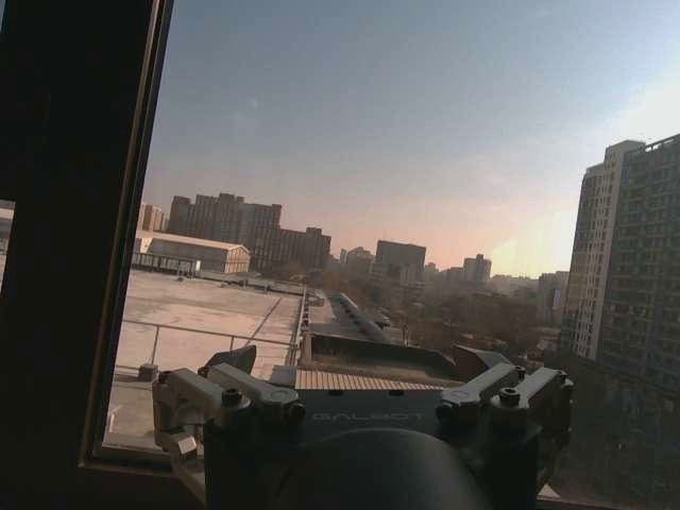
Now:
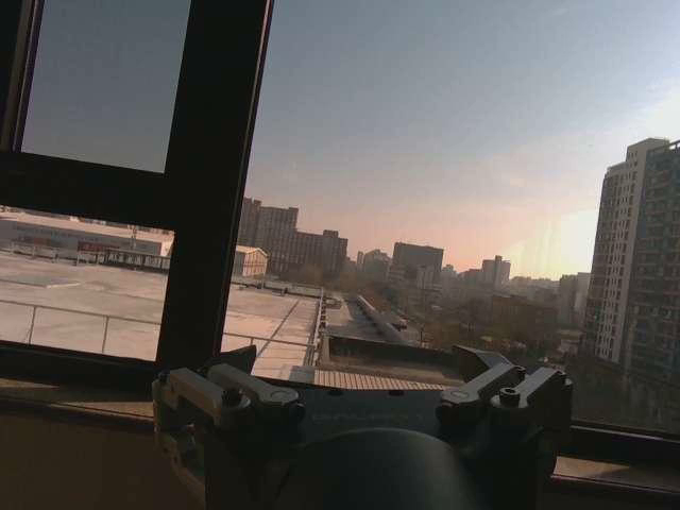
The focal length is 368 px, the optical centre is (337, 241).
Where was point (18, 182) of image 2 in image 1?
out of view
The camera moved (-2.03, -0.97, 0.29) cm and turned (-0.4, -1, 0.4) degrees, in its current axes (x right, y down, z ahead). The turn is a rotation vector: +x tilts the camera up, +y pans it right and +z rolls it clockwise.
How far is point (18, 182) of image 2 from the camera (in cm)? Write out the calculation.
Same point in image 1: out of view, so can't triangulate
Depth by eye ~ 66.9 cm
